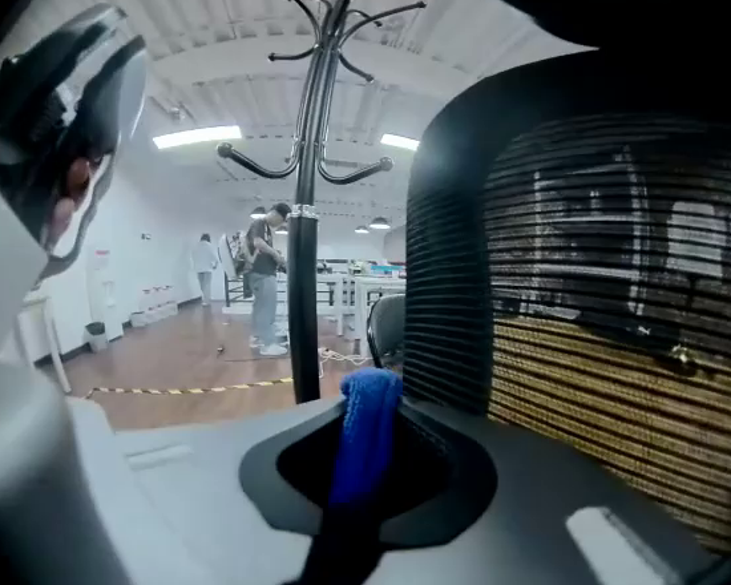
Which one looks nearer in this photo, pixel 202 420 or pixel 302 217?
pixel 302 217

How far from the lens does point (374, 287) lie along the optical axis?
6.262 feet

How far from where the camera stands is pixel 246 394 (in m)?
1.302

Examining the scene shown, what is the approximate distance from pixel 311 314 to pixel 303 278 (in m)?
0.063

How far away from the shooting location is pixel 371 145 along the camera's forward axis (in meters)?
3.137

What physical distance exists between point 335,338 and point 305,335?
2.279m

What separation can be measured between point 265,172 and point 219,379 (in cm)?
185.7

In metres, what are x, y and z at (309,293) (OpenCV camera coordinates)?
(-0.094, 0.001, 0.328)

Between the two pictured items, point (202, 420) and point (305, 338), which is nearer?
point (305, 338)

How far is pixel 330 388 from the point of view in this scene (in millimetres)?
1446

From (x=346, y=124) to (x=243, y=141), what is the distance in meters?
1.805

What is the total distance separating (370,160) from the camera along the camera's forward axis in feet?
11.050

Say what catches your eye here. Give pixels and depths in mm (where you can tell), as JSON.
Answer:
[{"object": "blue cloth", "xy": [367, 426]}, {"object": "black coat stand", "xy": [311, 161], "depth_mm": 293}]

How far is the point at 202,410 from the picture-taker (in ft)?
3.412

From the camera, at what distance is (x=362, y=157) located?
330.2 cm

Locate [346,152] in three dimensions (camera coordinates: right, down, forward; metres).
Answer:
(-0.364, -2.530, 3.207)

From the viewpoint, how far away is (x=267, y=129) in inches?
100.98
